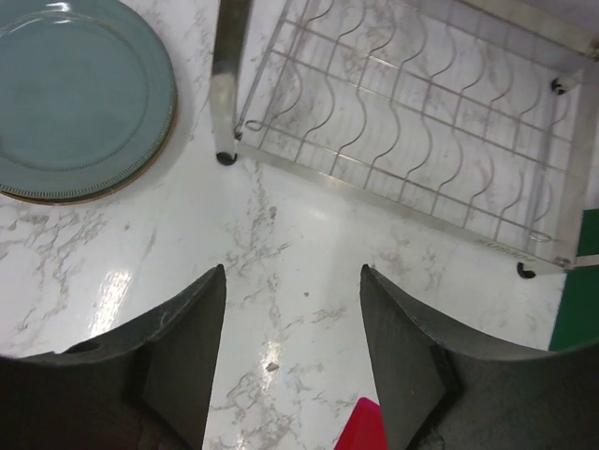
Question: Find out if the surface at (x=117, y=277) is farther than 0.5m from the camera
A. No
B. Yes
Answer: A

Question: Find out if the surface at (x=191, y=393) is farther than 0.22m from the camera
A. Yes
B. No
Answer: B

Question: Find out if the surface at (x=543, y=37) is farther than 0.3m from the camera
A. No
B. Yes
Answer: B

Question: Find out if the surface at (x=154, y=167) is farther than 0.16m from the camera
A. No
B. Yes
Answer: B

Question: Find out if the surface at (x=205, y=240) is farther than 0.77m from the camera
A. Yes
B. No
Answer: B

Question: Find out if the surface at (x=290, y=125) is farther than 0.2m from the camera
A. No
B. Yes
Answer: B

